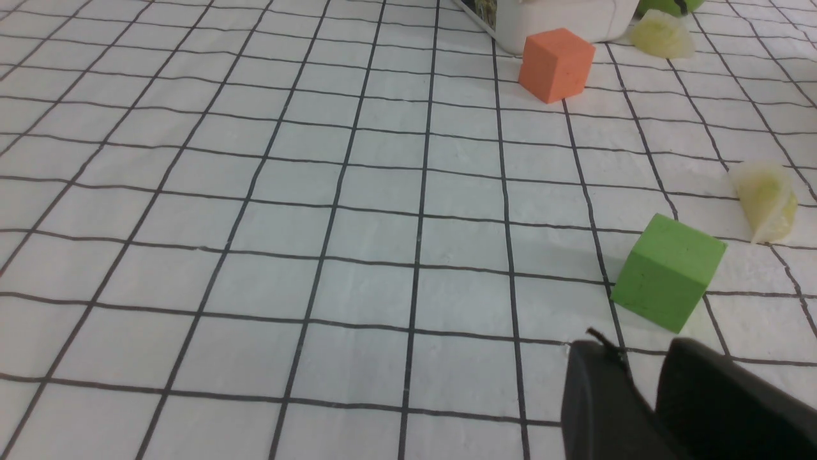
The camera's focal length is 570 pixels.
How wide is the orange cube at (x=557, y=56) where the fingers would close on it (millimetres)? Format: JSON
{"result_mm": 47}
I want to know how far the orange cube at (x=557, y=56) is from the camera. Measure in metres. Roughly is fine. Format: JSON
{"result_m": 0.39}
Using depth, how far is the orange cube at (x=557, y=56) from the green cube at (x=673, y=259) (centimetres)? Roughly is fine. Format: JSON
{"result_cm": 19}
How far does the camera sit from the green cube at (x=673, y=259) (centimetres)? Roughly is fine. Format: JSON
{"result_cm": 26}
